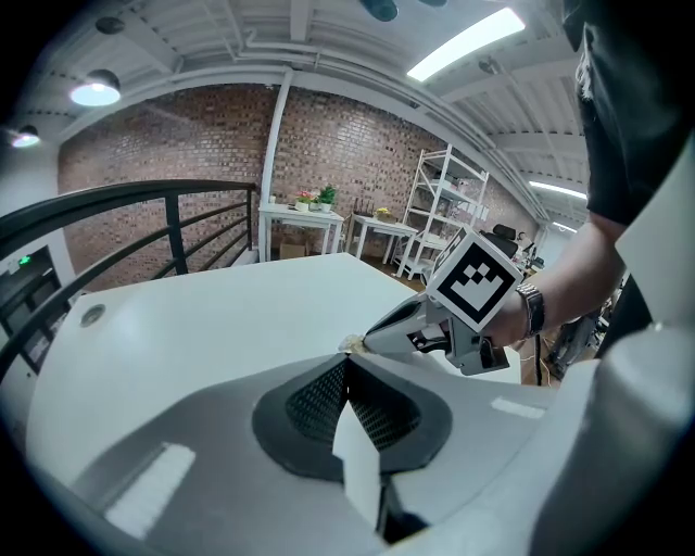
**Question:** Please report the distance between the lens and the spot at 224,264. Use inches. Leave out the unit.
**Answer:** 81.4

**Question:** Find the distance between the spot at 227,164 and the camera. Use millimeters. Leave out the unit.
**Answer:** 1589

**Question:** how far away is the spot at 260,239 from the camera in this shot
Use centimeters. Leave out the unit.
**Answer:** 145.0

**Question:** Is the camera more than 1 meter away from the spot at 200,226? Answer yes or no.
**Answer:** yes

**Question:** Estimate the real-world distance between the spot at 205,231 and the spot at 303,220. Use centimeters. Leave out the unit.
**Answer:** 166.7

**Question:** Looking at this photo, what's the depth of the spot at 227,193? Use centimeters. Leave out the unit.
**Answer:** 176.2

